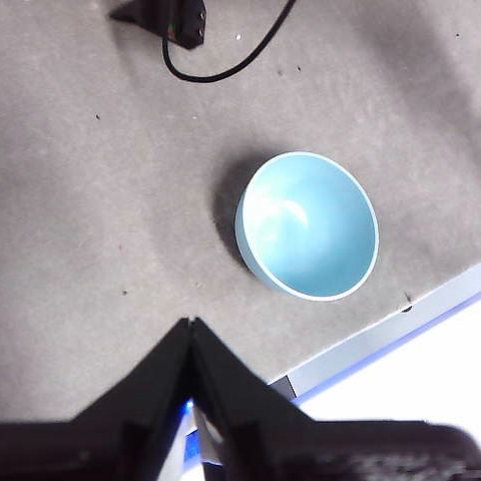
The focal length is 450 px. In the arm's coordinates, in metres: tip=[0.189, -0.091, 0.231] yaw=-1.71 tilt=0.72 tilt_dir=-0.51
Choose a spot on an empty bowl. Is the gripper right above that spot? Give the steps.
Empty bowl: at (308, 225)
Spot straight below the gripper: (99, 371)
Gap right in the picture: about 0.177 m
Gap up in the picture: about 0.124 m
Picture right, in the arm's axes = (cos(yaw), sin(yaw)) = (cos(-1.71), sin(-1.71)) = (-0.139, -0.990)
Picture up, in the arm's axes = (-sin(yaw), cos(yaw)) = (0.990, -0.139)
Move = gap right * picture right + gap up * picture up = 0.177 * (-0.139, -0.990) + 0.124 * (0.990, -0.139) = (0.098, -0.192) m
Target = tip + move = (0.189, -0.091) + (0.098, -0.192) = (0.287, -0.283) m
Distance to move = sqrt(0.098^2 + (-0.192)^2) = 0.216 m
Lined up (within 0.02 m)? 0.216 >= 0.02, so no
